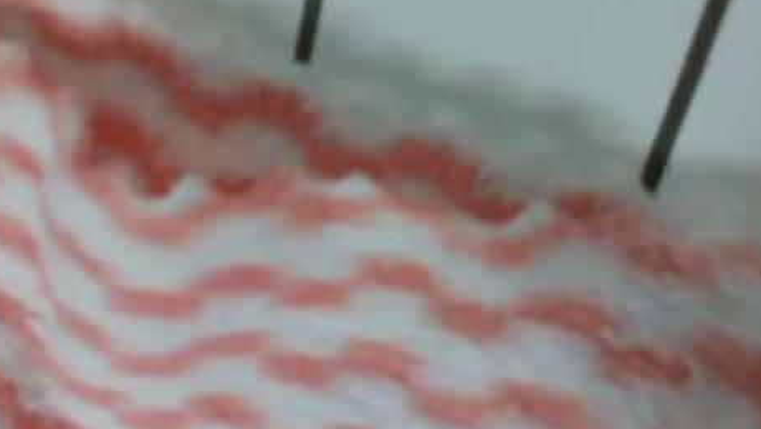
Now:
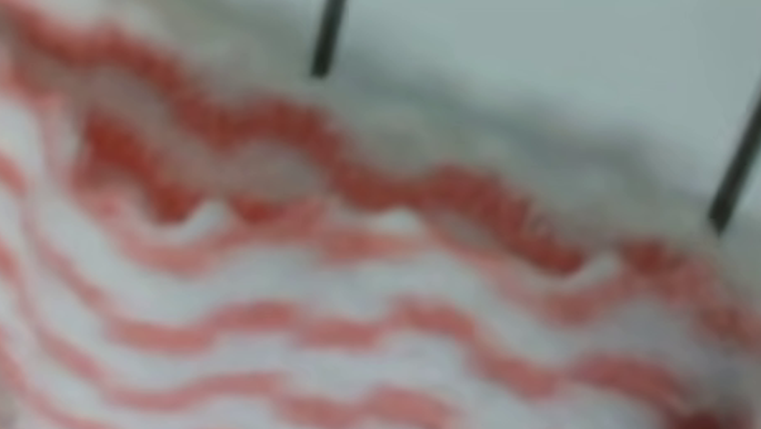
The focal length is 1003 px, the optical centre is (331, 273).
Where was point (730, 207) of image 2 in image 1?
[664, 161]
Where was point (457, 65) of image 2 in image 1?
[422, 47]
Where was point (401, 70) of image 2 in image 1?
[373, 53]
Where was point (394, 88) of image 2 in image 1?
[368, 70]
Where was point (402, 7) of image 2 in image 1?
out of view
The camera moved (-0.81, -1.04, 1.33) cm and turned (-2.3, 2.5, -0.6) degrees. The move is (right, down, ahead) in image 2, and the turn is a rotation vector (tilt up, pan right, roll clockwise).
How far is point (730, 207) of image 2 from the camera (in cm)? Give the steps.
In image 1: (664, 161)
Lens distortion: small
Without the rotation = (664, 161) rotated by (2.3, -2.5, 0.6) degrees = (619, 125)
Parallax in x = 619 - 730 = -111 px
Pixels from centre = 619 - 331 = 288 px
Depth = (focal length * move right - pixels from centre * move ahead) / parallax = (1003 * (-0.81) - 288 * 1.33) / (-111) = (-812.43 - 383.04) / (-111) = -1195.47 / (-111) = 10.8 cm
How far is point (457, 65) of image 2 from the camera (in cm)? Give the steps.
In image 1: (422, 47)
Lens distortion: small
Without the rotation = (422, 47) rotated by (2.3, -2.5, 0.6) degrees = (381, 6)
Parallax in x = 381 - 457 = -76 px
Pixels from centre = 381 - 331 = 50 px
Depth = (focal length * move right - pixels from centre * move ahead) / parallax = (1003 * (-0.81) - 50 * 1.33) / (-76) = (-812.43 - 66.5) / (-76) = -878.93 / (-76) = 11.6 cm
